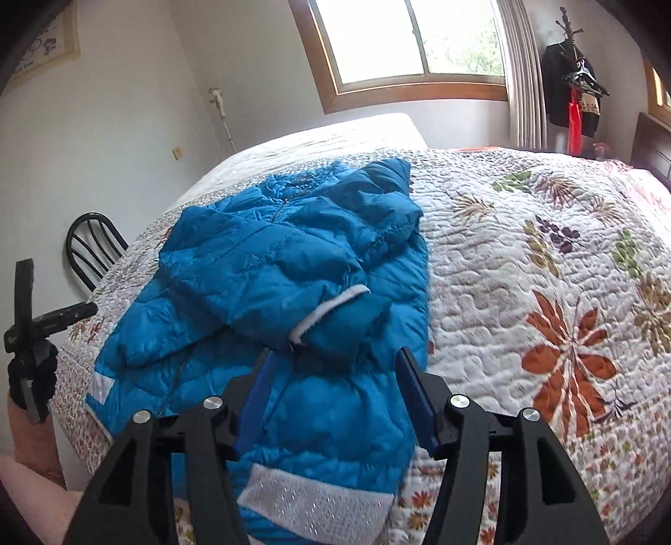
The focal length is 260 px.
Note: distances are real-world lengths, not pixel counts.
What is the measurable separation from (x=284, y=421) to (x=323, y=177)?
437 millimetres

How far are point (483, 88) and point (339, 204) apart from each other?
198.2cm

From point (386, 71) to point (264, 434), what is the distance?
86.30 inches

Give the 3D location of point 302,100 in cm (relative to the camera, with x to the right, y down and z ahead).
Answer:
(-24.5, -139.9, 156.6)

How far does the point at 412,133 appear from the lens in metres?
0.685

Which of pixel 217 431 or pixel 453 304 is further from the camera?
pixel 453 304

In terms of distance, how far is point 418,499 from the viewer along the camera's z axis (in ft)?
0.384

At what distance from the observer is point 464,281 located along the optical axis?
0.229 metres

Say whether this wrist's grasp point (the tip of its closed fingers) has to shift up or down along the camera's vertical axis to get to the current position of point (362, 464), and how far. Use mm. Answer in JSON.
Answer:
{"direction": "down", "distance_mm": 69}

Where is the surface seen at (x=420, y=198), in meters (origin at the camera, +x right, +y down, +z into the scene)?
(0.130, -0.134, 0.363)

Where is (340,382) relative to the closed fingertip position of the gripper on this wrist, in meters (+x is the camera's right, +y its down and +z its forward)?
(0.002, 0.031, 0.043)

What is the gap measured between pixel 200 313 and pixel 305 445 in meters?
0.170

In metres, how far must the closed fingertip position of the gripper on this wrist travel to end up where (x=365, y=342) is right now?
0.058

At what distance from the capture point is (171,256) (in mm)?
372

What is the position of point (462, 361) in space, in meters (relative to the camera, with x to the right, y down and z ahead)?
(0.099, 0.059, 0.179)

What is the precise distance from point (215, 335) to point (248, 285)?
0.199 ft

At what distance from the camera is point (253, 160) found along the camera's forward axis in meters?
0.922

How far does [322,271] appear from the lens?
230 millimetres

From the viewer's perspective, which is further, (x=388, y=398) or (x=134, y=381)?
(x=134, y=381)

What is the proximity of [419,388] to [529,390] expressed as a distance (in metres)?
0.138

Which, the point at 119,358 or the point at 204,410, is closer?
the point at 204,410

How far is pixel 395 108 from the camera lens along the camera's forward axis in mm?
1536

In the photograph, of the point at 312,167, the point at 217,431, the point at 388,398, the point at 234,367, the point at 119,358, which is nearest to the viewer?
the point at 217,431

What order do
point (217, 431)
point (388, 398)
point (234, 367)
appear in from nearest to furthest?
point (217, 431), point (388, 398), point (234, 367)

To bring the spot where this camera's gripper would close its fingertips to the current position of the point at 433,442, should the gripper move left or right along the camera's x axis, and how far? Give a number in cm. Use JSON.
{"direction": "right", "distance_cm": 2.8}

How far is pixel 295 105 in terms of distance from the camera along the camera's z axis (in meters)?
1.592

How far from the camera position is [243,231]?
0.319 metres
